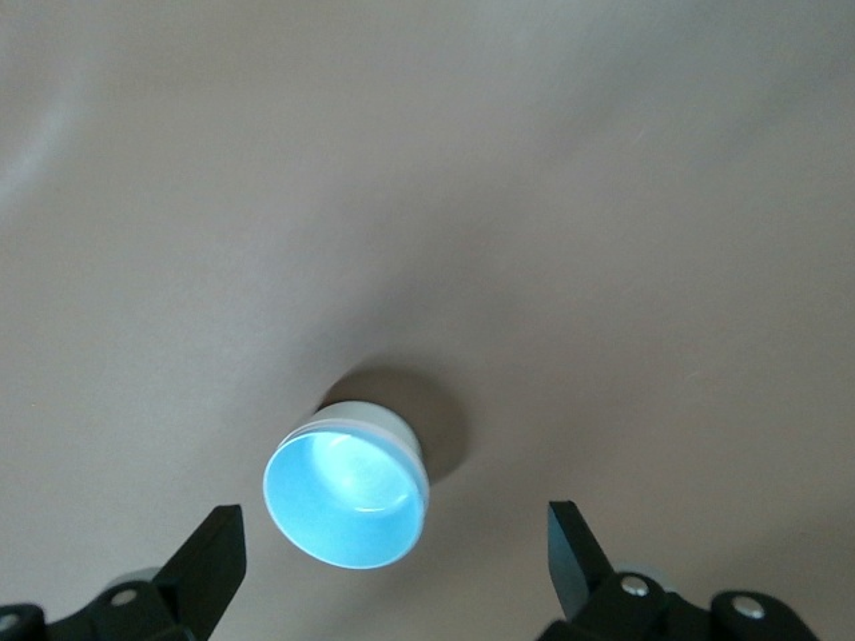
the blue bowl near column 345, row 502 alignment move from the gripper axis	left 5 centimetres; down 11 centimetres
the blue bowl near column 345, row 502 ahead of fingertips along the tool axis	23 centimetres
